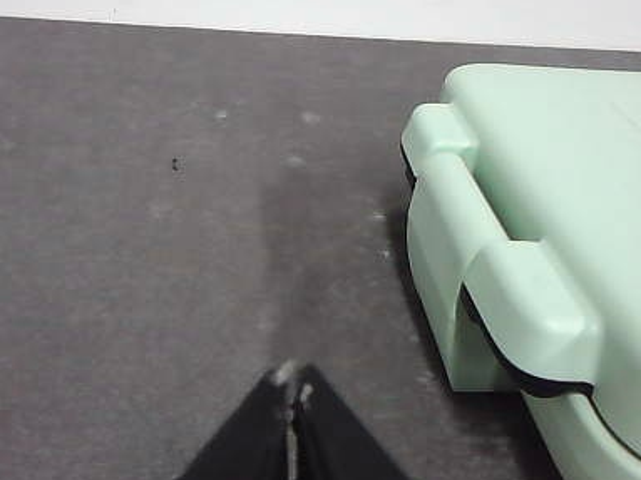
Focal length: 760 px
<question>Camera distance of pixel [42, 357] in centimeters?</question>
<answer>31</answer>
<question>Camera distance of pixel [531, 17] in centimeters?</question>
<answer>73</answer>
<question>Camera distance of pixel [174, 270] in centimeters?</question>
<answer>37</answer>
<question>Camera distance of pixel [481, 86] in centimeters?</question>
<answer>37</answer>
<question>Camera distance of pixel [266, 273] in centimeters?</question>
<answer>38</answer>
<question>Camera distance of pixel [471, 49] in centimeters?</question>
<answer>71</answer>
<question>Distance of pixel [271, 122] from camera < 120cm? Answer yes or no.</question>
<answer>Yes.</answer>
